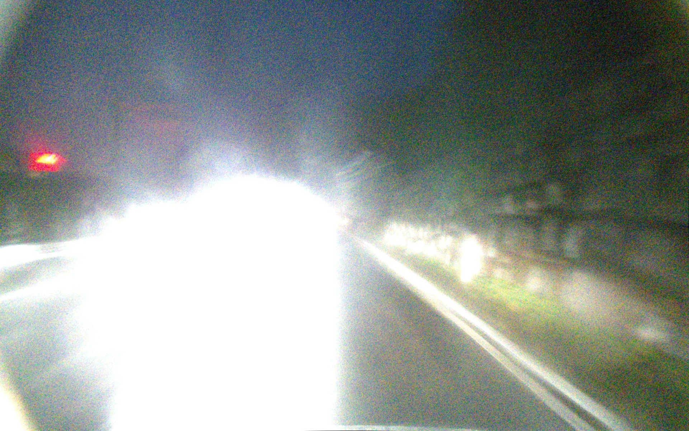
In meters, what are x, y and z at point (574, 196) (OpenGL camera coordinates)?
(3.24, 0.22, -8.38)

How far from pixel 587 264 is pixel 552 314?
797 millimetres

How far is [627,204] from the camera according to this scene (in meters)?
6.73

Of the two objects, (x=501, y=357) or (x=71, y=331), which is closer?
(x=501, y=357)

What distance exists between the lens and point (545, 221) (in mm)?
9097

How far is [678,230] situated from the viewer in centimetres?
569

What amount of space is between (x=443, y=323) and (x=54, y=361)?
4932mm

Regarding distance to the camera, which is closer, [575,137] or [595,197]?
[595,197]

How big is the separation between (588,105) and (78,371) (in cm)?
725

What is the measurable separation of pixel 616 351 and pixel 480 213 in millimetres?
7501

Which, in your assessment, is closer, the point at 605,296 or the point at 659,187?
the point at 659,187

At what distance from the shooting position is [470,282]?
11.3 meters

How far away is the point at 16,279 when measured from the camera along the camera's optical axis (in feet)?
37.0

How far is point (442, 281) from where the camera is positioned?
12138mm

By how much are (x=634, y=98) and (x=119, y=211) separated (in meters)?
16.4

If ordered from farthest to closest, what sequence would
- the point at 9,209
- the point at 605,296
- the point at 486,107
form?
the point at 486,107, the point at 9,209, the point at 605,296

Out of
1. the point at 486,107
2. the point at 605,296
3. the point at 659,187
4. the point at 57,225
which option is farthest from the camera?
the point at 486,107

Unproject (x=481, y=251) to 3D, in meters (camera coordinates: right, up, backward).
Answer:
(2.64, -0.76, -11.66)

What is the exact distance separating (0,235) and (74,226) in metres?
4.83

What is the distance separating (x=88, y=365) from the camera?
5.64 m

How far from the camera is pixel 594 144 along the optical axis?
7.82 metres

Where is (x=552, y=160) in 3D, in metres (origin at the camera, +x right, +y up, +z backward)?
(3.25, 0.78, -9.28)

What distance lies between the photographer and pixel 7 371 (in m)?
5.55
